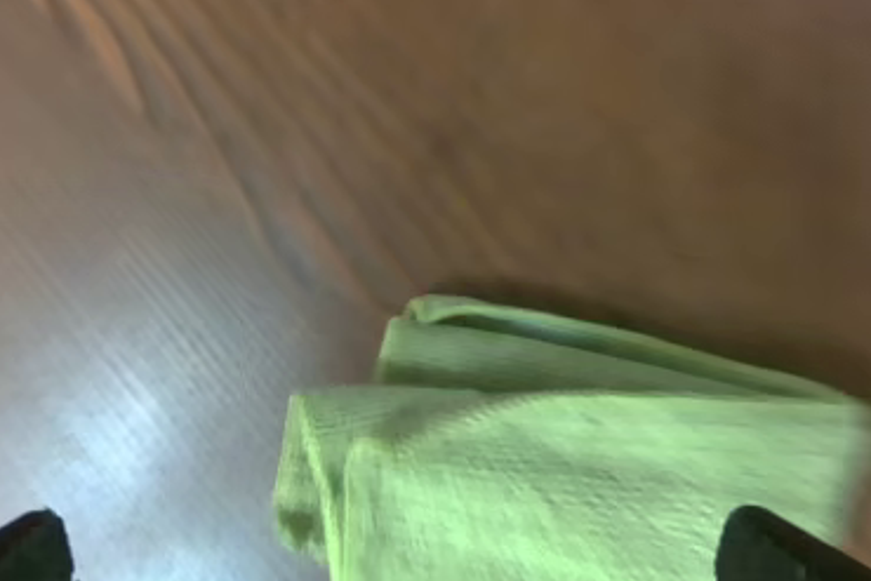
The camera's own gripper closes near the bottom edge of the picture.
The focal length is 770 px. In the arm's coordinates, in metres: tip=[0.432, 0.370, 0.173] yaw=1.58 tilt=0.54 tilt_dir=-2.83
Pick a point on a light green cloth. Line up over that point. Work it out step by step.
Light green cloth: at (514, 488)
Where the gripper would land: (464, 446)
Error right in the picture ≈ 0.014 m
Error up in the picture ≈ -0.012 m
Picture right, in the arm's axes = (cos(yaw), sin(yaw)) = (cos(1.58), sin(1.58)) = (-0.009, 1.000)
Picture up, in the arm's axes = (-sin(yaw), cos(yaw)) = (-1.000, -0.009)
Move = error right × picture right + error up × picture up = 0.014 × (-0.009, 1.000) + (-0.012) × (-1.000, -0.009) = (0.012, 0.014) m
New position = tip + move = (0.432, 0.370) + (0.012, 0.014) = (0.444, 0.384) m
Length of the move = √(0.012² + 0.014²) = 0.018 m
Lined up before the move (within 0.02 m)? 0.018 < 0.02, so yes
